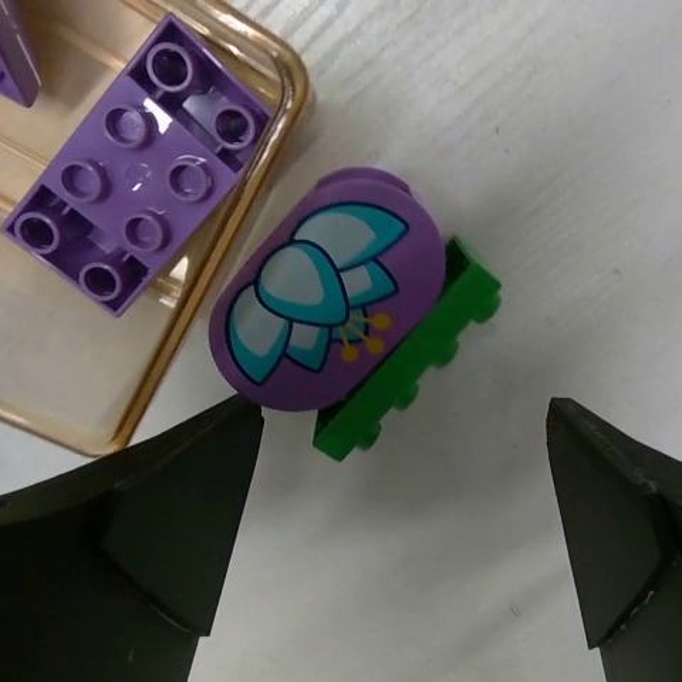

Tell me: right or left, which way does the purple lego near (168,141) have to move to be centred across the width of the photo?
right
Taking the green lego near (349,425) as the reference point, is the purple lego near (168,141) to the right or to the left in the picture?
left
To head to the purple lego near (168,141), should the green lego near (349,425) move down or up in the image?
up
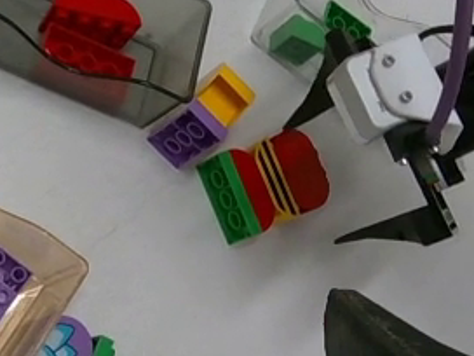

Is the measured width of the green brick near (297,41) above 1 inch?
Yes.
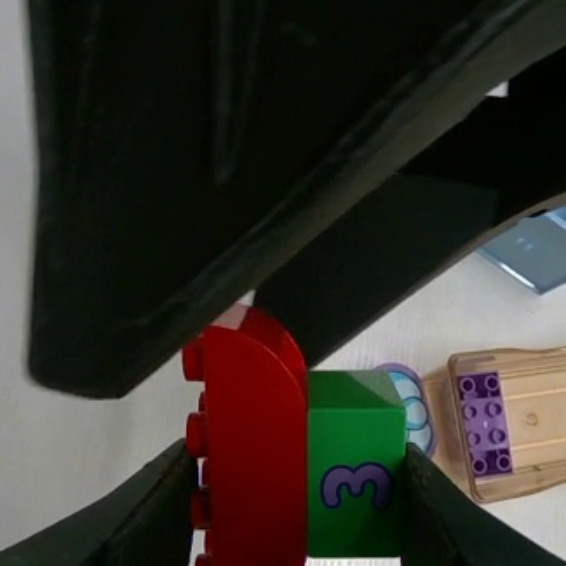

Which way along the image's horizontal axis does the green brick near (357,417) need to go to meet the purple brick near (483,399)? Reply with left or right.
right
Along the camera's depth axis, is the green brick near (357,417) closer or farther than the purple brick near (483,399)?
closer
